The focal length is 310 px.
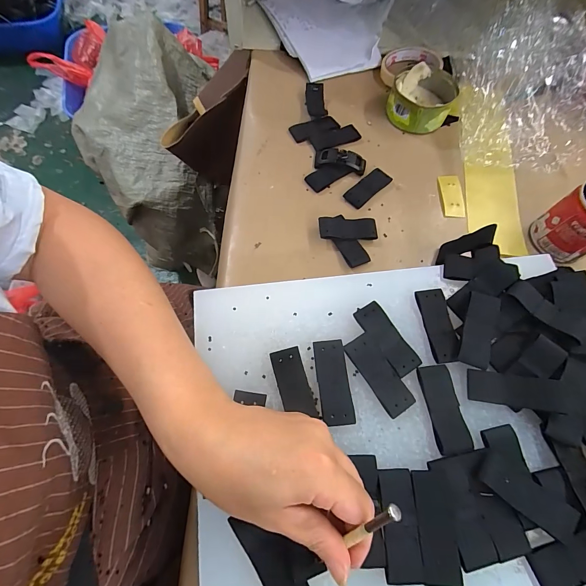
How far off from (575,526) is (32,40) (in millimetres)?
2504

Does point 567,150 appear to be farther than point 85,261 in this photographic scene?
Yes

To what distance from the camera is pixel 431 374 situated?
26.2 cm

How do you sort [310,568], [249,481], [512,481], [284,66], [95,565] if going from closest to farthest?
[249,481] < [310,568] < [512,481] < [95,565] < [284,66]

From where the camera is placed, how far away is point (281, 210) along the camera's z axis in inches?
14.44

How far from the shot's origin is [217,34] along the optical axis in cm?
156.4

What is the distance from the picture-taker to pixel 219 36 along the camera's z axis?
1.565m

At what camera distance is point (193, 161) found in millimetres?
666

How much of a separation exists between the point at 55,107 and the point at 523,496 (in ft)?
6.801

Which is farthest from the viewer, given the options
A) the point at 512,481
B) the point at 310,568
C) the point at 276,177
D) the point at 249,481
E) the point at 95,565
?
the point at 276,177

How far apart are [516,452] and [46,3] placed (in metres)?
2.563

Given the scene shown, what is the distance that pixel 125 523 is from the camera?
27.3 centimetres

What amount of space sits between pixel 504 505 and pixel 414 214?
29.3cm

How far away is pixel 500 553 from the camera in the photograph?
21.6 cm

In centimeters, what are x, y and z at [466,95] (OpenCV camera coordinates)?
(24.1, -27.5, 43.4)

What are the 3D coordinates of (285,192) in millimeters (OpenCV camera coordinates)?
(-9, -122, 380)

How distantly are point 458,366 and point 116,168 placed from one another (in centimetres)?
87.4

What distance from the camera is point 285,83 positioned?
1.521ft

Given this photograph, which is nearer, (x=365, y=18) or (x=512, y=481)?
(x=512, y=481)

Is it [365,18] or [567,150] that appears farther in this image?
[365,18]

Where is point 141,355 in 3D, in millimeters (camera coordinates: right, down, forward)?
(-98, 41, 202)

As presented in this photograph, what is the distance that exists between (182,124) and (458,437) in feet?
2.280

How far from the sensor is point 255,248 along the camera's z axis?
1.129 feet
